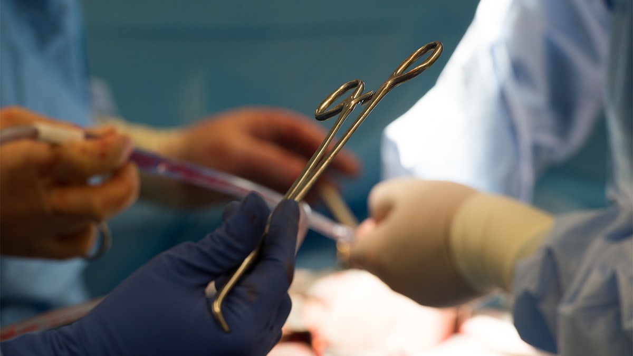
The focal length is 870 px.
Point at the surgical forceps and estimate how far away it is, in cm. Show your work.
Position in the image: (328, 158)
Endpoints: (211, 310), (431, 41)
Apparent size = sqrt((431 - 211)^2 + (310 - 41)^2) = 348 px
Real size: about 21.0 cm
Distance from the camera = focal length * real size / apparent size = 870 * 21.0 / 348 = 52.5 cm
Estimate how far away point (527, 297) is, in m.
0.608
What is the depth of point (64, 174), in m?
0.703
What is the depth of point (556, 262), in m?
0.599
